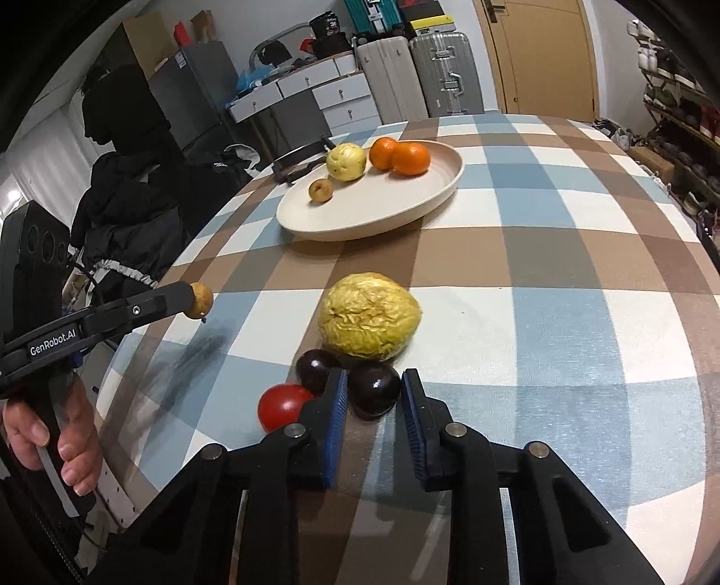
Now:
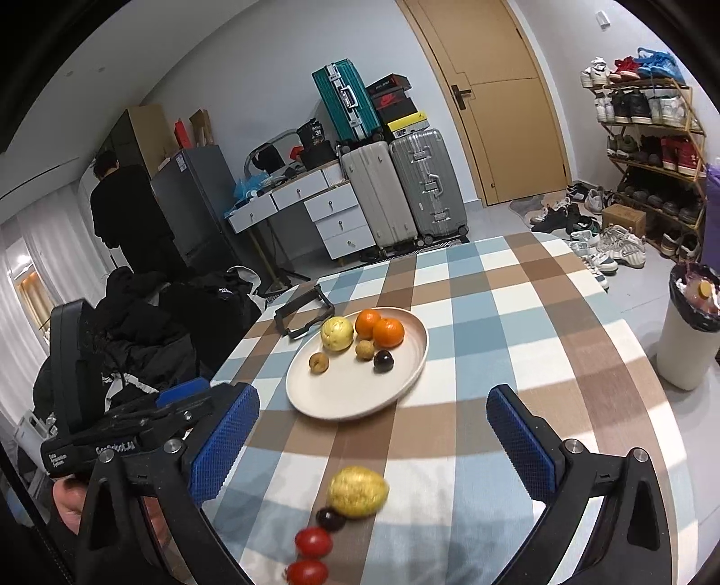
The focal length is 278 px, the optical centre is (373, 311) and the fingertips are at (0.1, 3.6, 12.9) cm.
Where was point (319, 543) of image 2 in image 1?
[295, 410]
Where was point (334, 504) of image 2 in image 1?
[330, 328]
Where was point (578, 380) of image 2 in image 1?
[641, 236]
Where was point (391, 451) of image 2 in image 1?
[417, 274]
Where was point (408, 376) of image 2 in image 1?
[439, 189]
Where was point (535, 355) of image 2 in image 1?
[589, 201]
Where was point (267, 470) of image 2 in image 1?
[238, 316]
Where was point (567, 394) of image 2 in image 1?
[632, 246]
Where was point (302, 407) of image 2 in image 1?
[294, 227]
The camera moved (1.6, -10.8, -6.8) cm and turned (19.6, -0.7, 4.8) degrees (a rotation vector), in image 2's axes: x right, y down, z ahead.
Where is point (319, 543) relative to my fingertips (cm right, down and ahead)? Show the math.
In image 1: (295, 410)
Lens distortion: too large to triangulate
Estimated depth ≈ 17.6 cm
Right of the camera ≈ -4.8 cm
Down from the camera ≈ 20.3 cm
From the fingertips = (right, down, depth) - fingertips = (-4.8, 20.3, 17.6) - (0.1, 3.6, 12.9) = (-4.9, 16.7, 4.7) cm
Is that point where the fingertips would close? no
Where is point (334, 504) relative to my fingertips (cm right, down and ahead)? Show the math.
In image 1: (330, 328)
Lens distortion: too large to triangulate
Estimated depth ≈ 19.8 cm
Right of the camera ≈ -3.5 cm
Down from the camera ≈ 16.8 cm
From the fingertips = (right, down, depth) - fingertips = (-3.5, 16.8, 19.8) - (0.1, 3.6, 12.9) = (-3.6, 13.2, 6.9) cm
Is that point where the fingertips would close? no
